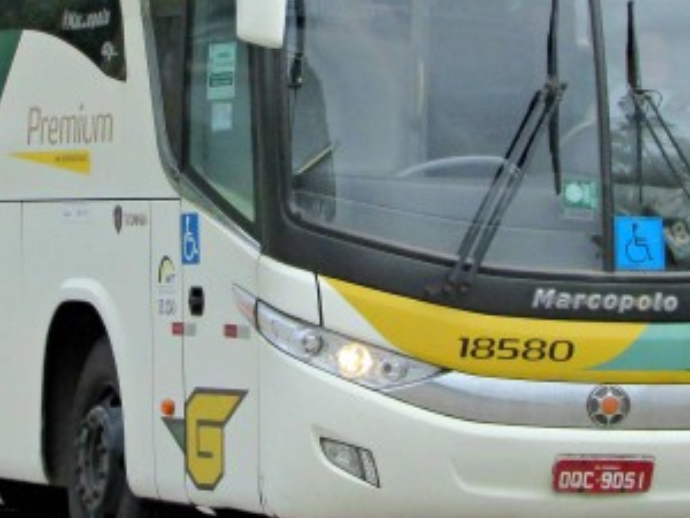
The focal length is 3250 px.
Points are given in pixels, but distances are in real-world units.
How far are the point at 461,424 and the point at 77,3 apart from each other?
3.05m

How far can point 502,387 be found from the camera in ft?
40.6

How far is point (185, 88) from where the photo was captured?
13.2 m

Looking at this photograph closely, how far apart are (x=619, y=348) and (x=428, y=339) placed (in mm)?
764

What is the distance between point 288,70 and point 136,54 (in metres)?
1.28

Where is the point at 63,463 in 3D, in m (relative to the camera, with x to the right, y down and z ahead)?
(-1.25, 0.91, 14.47)

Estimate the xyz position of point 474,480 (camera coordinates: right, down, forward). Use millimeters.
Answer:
(490, 833, 12314)

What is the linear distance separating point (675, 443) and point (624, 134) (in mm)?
1206

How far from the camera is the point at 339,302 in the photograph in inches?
484

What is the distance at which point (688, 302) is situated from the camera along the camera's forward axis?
41.5ft

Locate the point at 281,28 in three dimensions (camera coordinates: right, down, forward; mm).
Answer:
(-232, -844, 11908)

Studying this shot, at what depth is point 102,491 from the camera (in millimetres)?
13887

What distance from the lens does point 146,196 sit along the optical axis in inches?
531

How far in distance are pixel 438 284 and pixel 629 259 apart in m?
0.79

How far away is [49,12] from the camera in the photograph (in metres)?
14.6

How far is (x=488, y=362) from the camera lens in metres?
12.4

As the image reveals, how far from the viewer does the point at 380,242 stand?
40.5 ft

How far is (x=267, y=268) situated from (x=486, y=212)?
2.82ft
